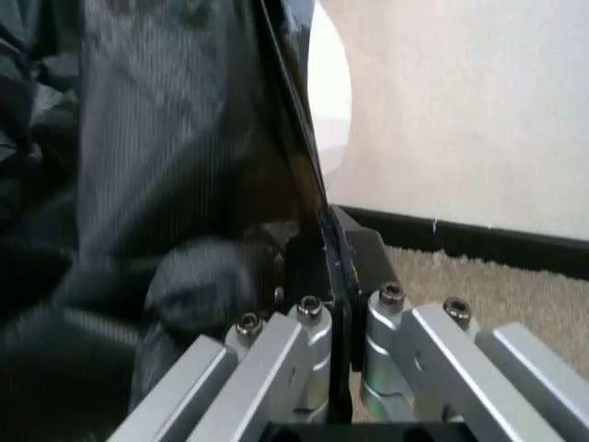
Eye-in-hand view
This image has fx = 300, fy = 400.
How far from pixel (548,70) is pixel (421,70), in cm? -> 13.5
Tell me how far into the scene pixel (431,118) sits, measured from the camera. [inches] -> 16.5
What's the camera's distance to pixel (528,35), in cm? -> 33.2
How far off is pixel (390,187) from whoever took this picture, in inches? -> 19.6
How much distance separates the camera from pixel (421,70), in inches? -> 15.4
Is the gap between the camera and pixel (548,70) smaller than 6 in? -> No.
